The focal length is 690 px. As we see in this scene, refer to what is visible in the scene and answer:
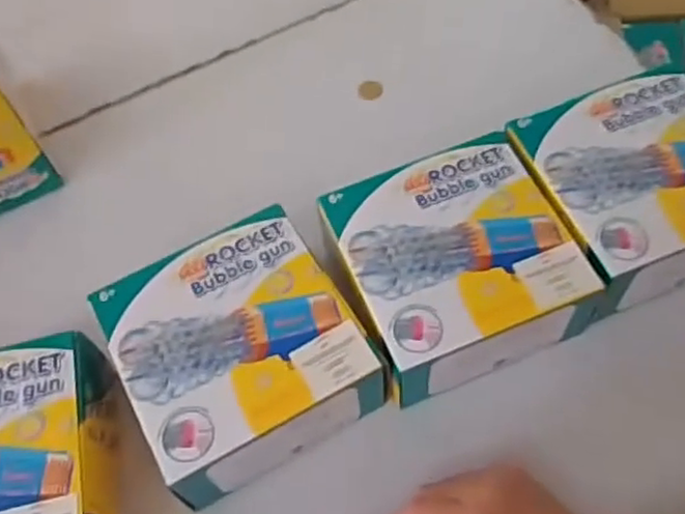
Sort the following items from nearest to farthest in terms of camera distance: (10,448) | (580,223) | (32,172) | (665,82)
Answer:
(10,448) → (580,223) → (665,82) → (32,172)

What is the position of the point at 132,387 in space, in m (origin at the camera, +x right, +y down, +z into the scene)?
(-0.143, 0.089, 0.474)

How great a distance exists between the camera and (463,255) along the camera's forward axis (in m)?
0.508

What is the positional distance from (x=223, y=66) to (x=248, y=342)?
36.9 cm

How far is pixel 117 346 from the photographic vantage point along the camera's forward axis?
19.31 inches

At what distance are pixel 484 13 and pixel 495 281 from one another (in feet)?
1.263

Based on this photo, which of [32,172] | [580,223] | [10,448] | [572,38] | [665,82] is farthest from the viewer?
[572,38]

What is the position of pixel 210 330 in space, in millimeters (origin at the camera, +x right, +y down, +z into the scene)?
(-93, 52, 492)

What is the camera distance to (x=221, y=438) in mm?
453

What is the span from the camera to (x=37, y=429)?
468mm

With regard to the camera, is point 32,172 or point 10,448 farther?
point 32,172

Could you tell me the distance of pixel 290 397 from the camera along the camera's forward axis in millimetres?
466

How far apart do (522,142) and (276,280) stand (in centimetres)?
22.7

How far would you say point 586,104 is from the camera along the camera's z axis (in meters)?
0.569

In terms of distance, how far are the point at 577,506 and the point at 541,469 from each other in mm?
38

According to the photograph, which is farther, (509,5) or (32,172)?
(509,5)

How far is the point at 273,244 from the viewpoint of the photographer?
527mm

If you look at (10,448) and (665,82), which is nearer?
(10,448)

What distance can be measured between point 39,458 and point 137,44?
1.582 feet

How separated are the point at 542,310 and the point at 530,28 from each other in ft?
1.298

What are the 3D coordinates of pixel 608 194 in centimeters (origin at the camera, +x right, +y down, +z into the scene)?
(20.2, -4.7, 52.3)

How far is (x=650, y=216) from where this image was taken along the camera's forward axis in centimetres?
50.8

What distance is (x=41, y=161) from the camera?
638 millimetres
